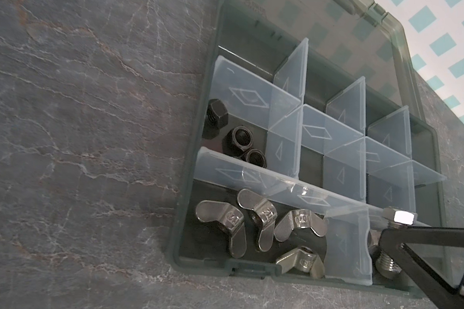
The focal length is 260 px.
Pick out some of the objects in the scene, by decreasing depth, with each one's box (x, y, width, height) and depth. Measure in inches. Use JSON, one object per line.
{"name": "clear plastic organizer box", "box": [194, 39, 251, 247], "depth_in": 12.0}
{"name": "silver wing nut", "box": [274, 209, 53, 33], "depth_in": 9.3}
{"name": "black hex nut", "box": [240, 148, 27, 20], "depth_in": 9.1}
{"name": "silver wing nut", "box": [276, 246, 49, 33], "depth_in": 8.9}
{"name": "black hex nut", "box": [222, 125, 31, 32], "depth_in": 8.9}
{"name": "silver wing nut", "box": [237, 189, 41, 63], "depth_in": 8.5}
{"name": "black hex nut", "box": [202, 99, 27, 40], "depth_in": 8.2}
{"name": "silver wing nut", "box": [195, 200, 52, 58], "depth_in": 7.8}

